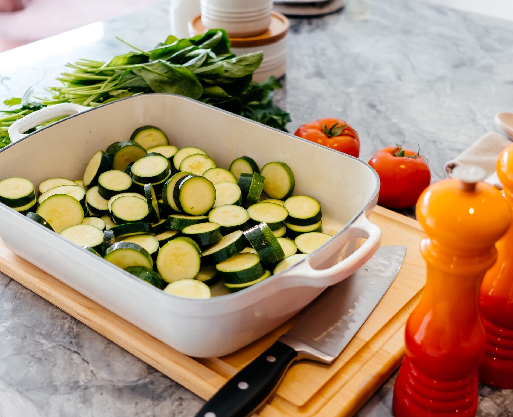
* **Euclidean the white ceramic canister near (259, 43)–the zucchini slice near (240, 269):** 0.483 m
* **proximity winner the sliced zucchini near (247, 284) vs the wooden lid near (253, 41):** the sliced zucchini
* **closest to lens, the zucchini slice near (240, 269) or the red tomato near (332, 135):** the zucchini slice
* **Distance (the red tomato near (332, 135), the red pepper mill near (450, 297)):** 0.401 m
* **the red pepper mill near (450, 297) camera distance:** 0.593 m
* **closer to viewer pixel (321, 216) vs the white ceramic canister near (259, 43):** pixel (321, 216)
* **sensor-to-pixel (471, 134) distance:** 1.034 m
* **pixel (170, 198) depth:** 0.790 m
